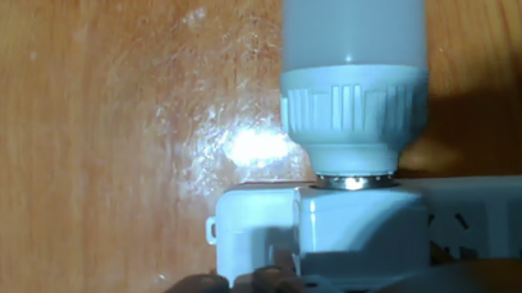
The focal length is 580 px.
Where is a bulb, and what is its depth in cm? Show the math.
Location: (353, 30)
Endpoints: (282, 74), (427, 74)
Size in pixels = 427 - 282 = 145 px
Real size: about 5.0 cm
Distance from the camera = focal length * real size / size in pixels = 580 * 5.0 / 145 = 20.0 cm
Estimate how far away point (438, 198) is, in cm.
23.8
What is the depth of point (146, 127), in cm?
29.4
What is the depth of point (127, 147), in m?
0.29
